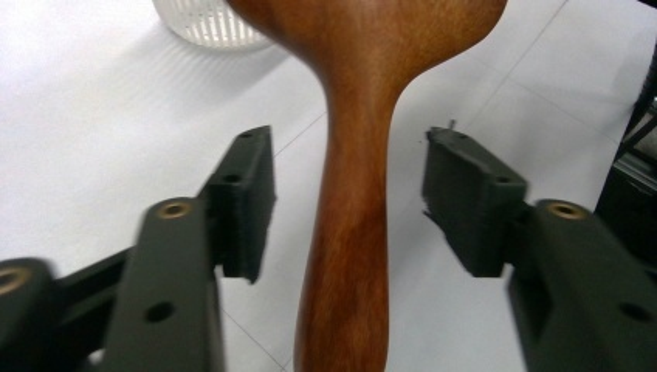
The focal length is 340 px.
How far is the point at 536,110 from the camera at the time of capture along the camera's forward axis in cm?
29.3

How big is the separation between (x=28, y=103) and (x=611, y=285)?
31.7 centimetres

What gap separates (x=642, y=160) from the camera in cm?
110.0

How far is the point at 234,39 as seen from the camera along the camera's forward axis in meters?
0.268

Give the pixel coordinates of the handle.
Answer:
(349,256)

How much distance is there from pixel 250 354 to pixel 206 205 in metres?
0.123

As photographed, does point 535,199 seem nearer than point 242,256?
No

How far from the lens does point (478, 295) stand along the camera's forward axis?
0.676 ft

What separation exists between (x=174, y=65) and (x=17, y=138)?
0.369 ft

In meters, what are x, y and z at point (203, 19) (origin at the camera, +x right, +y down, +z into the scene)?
(-0.098, -0.131, 0.263)

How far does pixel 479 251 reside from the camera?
8.8cm

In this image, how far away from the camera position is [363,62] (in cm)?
9.1

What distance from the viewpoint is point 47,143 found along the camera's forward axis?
8.53 inches

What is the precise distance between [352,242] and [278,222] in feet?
0.445

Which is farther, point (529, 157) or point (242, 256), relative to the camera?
point (529, 157)

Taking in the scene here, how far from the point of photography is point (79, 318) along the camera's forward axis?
0.067 metres

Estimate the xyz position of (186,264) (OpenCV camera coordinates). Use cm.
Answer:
(-2.7, 1.5, 6.4)

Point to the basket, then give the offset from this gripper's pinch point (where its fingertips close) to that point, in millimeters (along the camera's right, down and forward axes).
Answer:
(205, 19), offset (-102, -126, 155)

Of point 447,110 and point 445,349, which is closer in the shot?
point 445,349
